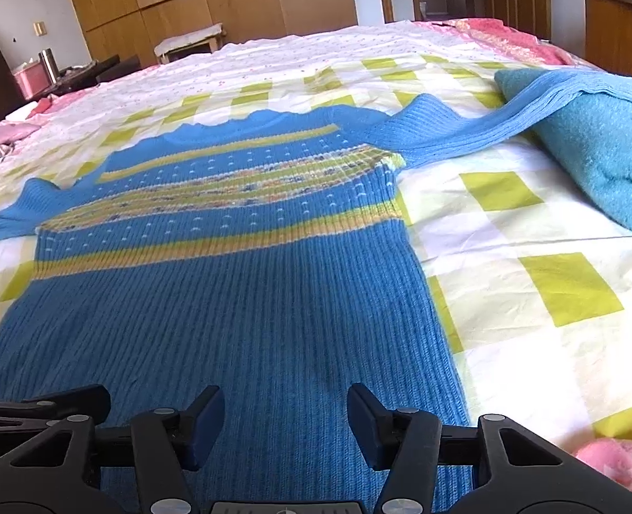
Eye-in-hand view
The spot at 441,146 nearer to the lens than the spot at 318,260?
Nope
Judging from the image, how far is the spot at 441,146 from the spot at 579,236? Reply in plain English.
129 mm
Range to the spot at 231,452? Reply in plain English.
About 147 mm from the camera.
From this vantage point, how far off is the spot at 603,210? Reply in plain English.
Its depth is about 238 mm.
Work out whether the spot at 579,236 or the spot at 299,467 is the more distant one. Reply in plain English.
The farther one is the spot at 579,236.
How far is the spot at 518,116 from me, looking through this camera? Reply in plain English.
Its depth is about 277 mm.
Can you estimate how far the spot at 299,467 is from the spot at 231,452? Reply in plain English.
Somewhere around 30 mm.
